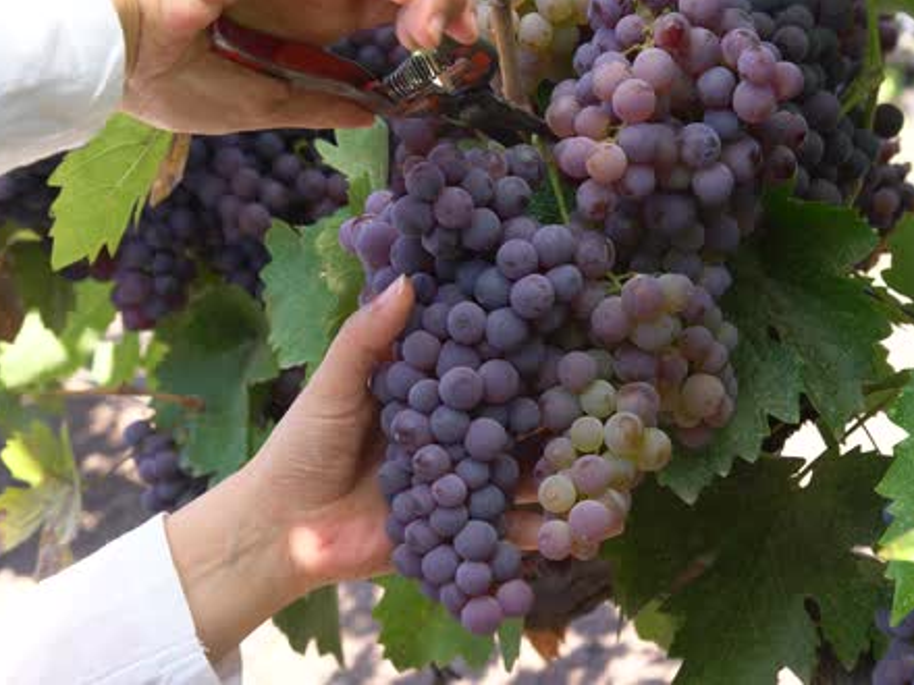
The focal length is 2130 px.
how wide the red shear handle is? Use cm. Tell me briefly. Measured across, the red shear handle comes to 1.7 centimetres.
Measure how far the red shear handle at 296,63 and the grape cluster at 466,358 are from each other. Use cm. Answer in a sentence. From the red shear handle at 296,63 to the grape cluster at 466,358 it is 18.1 centimetres.
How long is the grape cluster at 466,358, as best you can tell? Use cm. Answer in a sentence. The longest side of the grape cluster at 466,358 is approximately 20.1 centimetres.
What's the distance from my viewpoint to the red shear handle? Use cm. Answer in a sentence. The camera's distance to the red shear handle comes out to 99.2 centimetres.
